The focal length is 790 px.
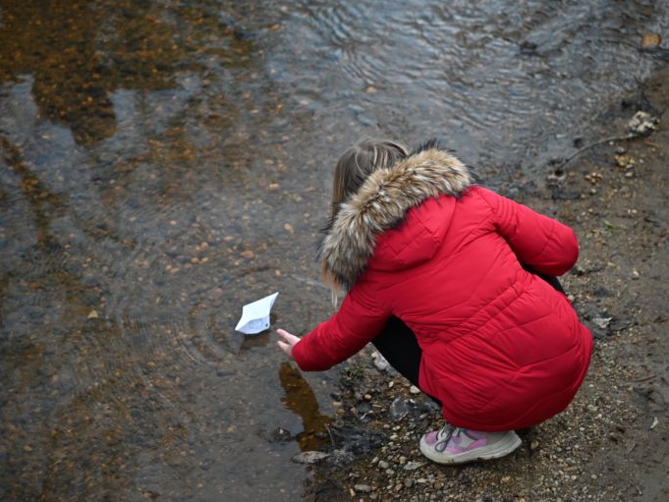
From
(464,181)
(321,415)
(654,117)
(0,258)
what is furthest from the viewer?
(654,117)

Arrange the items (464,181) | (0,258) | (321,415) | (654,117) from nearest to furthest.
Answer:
(464,181) → (321,415) → (0,258) → (654,117)

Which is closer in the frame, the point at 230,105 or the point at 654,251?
the point at 654,251

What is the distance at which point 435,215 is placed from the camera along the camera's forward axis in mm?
2616

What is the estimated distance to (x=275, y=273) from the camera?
401cm

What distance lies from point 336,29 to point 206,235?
7.17 feet

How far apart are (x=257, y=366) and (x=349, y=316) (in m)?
0.97

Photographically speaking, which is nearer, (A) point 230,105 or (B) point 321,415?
(B) point 321,415

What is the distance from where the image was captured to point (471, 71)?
525 centimetres

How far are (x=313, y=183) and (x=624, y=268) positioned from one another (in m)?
1.73

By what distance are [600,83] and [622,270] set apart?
1805 mm

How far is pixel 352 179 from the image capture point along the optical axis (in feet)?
9.08

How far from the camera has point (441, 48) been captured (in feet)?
17.9

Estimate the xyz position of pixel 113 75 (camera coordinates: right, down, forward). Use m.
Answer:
(-1.46, -1.16, 5.17)

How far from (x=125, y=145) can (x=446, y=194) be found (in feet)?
8.73

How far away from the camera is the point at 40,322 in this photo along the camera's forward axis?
3.75 meters

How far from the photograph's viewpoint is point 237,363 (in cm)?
363

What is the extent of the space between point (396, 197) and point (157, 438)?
1.53 metres

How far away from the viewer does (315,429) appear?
11.0ft

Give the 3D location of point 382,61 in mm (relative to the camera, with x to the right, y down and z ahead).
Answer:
(327, -1290, 5350)

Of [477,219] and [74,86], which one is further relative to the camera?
[74,86]

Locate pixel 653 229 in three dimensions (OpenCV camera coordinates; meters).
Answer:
(1.64, -0.11, 4.04)

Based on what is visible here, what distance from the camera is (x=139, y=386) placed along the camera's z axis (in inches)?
138
